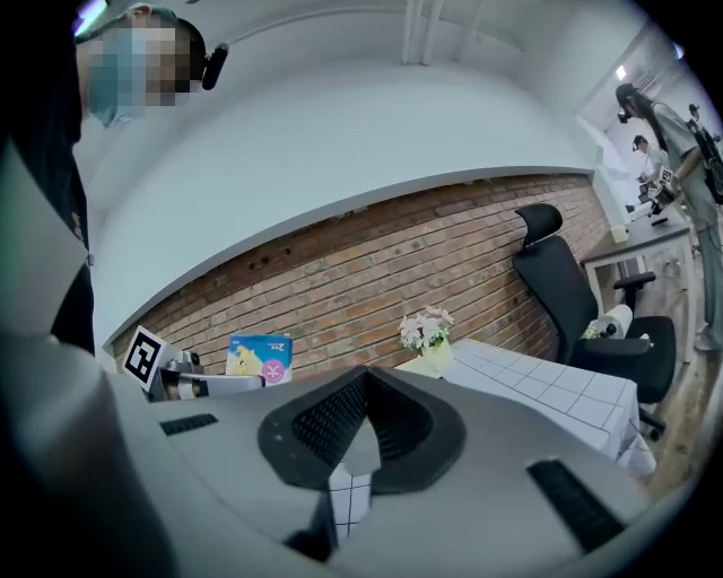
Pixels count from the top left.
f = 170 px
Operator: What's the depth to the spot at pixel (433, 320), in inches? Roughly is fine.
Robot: About 21 in.
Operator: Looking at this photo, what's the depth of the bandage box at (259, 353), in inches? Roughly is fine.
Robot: About 8 in.
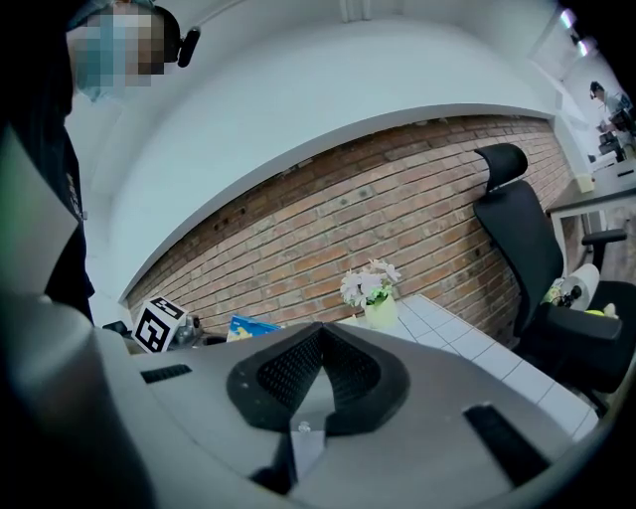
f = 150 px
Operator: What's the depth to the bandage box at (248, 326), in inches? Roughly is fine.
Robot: About 8 in.
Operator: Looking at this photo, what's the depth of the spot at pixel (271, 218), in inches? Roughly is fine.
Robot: About 26 in.
